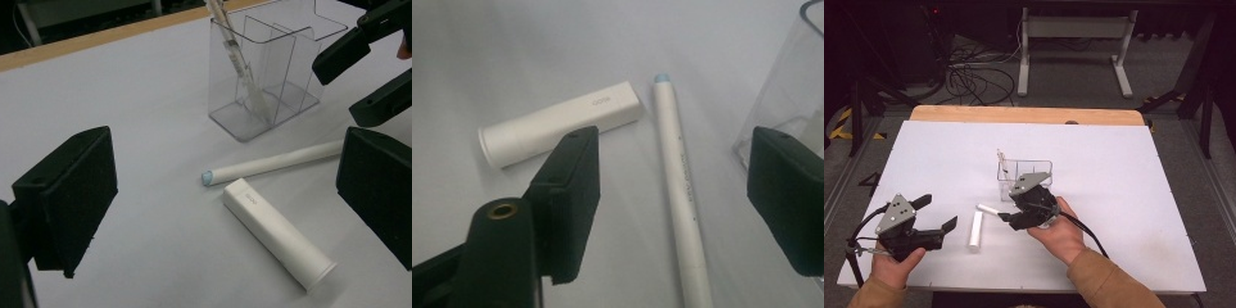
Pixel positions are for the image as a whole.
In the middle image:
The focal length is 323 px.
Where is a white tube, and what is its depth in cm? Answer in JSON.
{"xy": [559, 121], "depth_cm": 17.9}
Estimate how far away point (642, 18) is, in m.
0.25
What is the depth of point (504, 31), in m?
0.24
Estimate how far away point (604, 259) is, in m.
0.16
